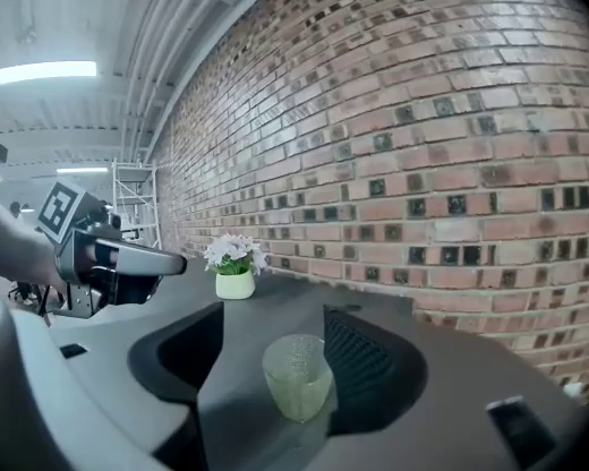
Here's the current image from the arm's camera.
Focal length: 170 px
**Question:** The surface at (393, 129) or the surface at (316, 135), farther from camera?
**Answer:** the surface at (316, 135)

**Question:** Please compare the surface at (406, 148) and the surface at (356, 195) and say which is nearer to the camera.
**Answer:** the surface at (406, 148)

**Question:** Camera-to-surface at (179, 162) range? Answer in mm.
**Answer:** about 1245 millimetres

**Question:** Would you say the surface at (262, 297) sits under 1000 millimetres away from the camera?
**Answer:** yes

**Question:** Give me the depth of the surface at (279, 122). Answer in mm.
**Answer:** about 569 millimetres

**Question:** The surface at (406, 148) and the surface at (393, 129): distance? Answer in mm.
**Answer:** about 61 millimetres

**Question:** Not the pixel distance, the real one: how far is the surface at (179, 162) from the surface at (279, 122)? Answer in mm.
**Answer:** about 1209 millimetres

